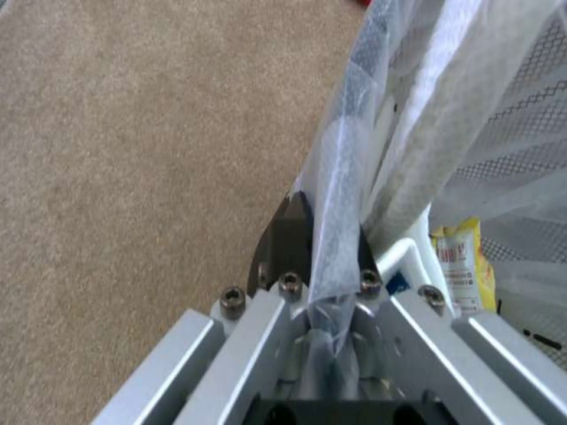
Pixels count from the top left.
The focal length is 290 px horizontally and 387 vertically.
- distance camera the surface at x=222, y=55
(A) 45.5 cm
(B) 69.4 cm
- A
- Find the real distance, not the image one, between the surface at x=222, y=55 and the surface at x=207, y=237.
(A) 10.5 cm
(B) 23.0 cm
(C) 50.6 cm
- B
- Pick the nearer of the surface at x=285, y=82 and the surface at x=225, y=169.
(A) the surface at x=285, y=82
(B) the surface at x=225, y=169
- B
- Camera distance of the surface at x=22, y=244?
(A) 15.8 cm
(B) 31.2 cm
(C) 8.0 cm
- B
- Measure the straight-line distance from the surface at x=211, y=180 to the surface at x=22, y=244.
(A) 21.1 cm
(B) 11.7 cm
(C) 38.2 cm
- A
- Tell me the distance between the camera and the surface at x=207, y=237.
(A) 75.1 cm
(B) 36.1 cm
- B
- Tell me the distance from the viewpoint to the surface at x=211, y=180.
(A) 25.2 cm
(B) 38.6 cm
- B
